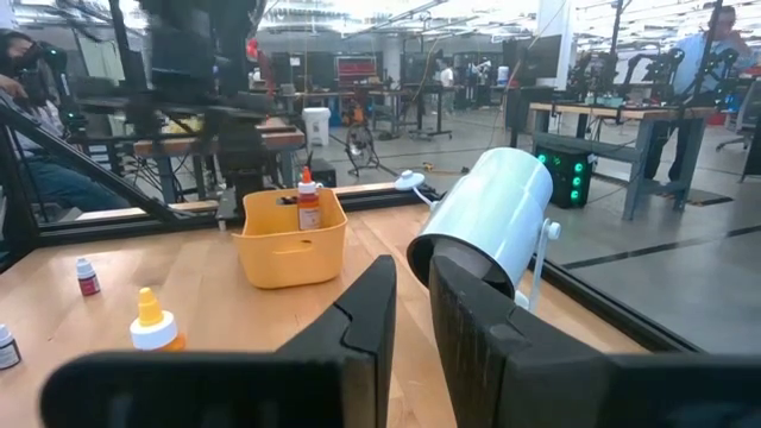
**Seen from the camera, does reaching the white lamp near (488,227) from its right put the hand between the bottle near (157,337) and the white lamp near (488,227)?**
no

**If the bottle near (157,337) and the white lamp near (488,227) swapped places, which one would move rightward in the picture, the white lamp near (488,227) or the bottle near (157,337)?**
the bottle

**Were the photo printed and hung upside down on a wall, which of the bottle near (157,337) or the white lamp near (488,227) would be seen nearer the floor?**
the white lamp

